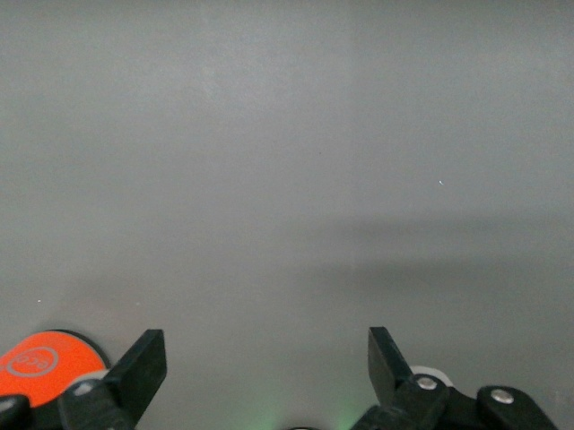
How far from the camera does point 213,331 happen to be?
2.044ft

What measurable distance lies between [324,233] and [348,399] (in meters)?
0.324

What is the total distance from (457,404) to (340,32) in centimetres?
50.8

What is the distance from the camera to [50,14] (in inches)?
20.21

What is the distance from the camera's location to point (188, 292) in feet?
1.993

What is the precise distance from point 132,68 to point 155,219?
0.236m

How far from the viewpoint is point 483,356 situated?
60.1cm

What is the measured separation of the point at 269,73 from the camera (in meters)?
0.513

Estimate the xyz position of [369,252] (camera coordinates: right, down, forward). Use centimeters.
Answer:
(13.1, 5.5, 56.9)

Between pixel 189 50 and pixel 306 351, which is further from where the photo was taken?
pixel 306 351

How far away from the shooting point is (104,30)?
51.3 cm

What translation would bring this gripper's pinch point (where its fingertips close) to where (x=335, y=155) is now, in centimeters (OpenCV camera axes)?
(8.1, -16.0, 37.2)

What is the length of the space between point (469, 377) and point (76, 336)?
72.0 centimetres

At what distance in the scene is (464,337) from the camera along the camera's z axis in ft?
1.950

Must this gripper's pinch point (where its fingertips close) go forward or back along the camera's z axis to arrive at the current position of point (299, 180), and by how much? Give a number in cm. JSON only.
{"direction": "forward", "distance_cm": 38.5}

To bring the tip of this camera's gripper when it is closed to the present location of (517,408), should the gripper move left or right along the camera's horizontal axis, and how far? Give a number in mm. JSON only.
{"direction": "right", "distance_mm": 71}

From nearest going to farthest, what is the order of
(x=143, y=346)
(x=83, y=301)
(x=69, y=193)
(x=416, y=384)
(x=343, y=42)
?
(x=416, y=384)
(x=143, y=346)
(x=343, y=42)
(x=69, y=193)
(x=83, y=301)

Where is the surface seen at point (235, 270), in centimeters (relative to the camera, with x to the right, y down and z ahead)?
(-9.3, 8.9, 59.2)

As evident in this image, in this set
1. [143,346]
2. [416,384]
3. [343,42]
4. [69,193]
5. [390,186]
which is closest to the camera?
[416,384]

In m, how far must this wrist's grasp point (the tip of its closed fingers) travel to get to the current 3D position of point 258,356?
0.504

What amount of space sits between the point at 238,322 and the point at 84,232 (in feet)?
1.006

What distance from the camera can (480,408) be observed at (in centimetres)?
9.8

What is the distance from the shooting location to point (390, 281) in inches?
22.81

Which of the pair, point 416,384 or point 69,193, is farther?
point 69,193

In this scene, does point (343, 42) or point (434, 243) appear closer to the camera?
point (343, 42)

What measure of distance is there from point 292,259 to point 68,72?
457mm

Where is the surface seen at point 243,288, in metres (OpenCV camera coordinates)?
(-0.080, 0.119, 0.599)
